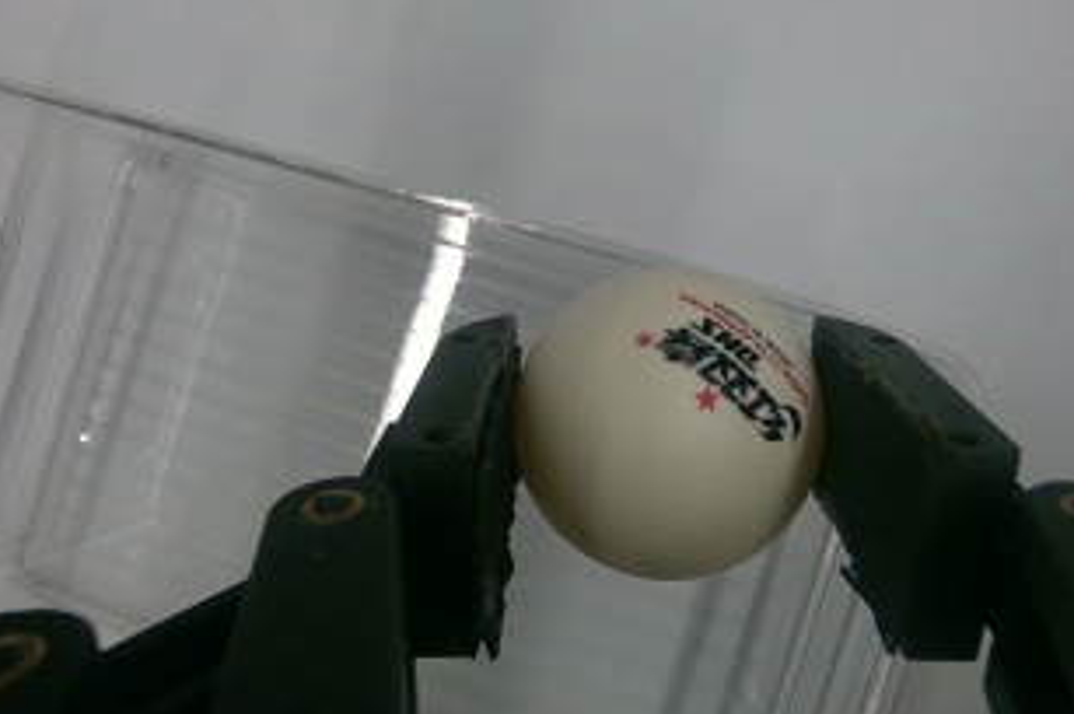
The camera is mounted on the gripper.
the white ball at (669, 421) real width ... 3.3 centimeters.
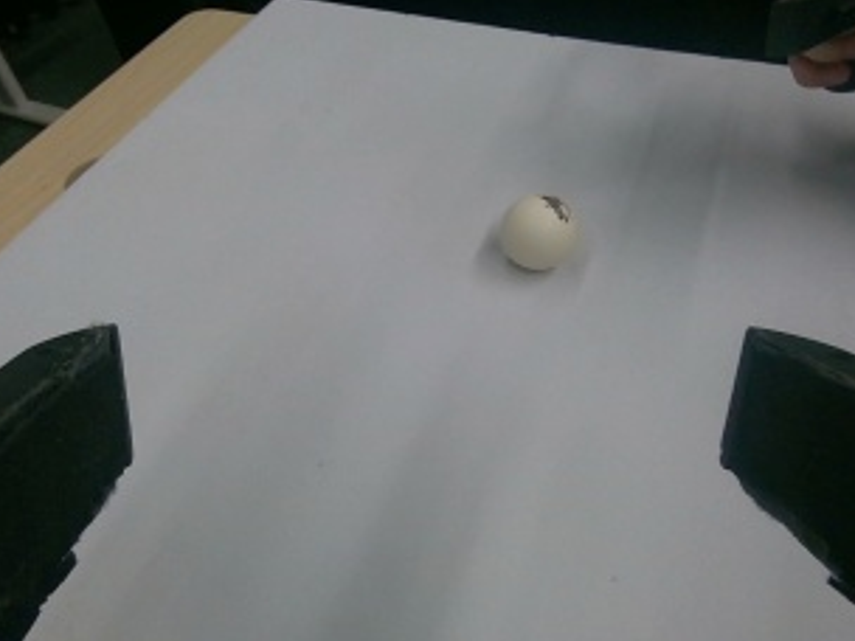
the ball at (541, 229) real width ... 4.2 centimeters.
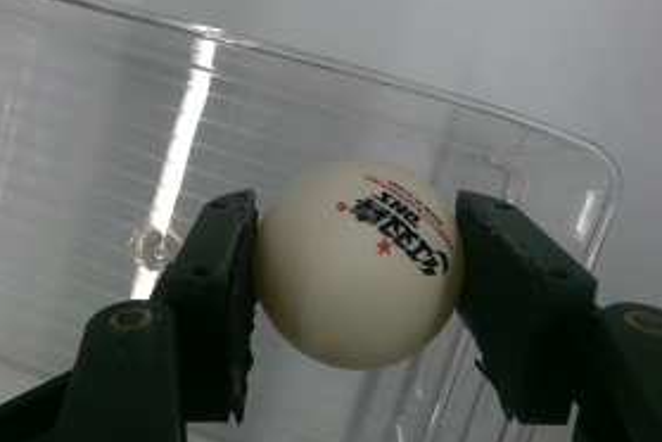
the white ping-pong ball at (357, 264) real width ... 3.3 centimeters.
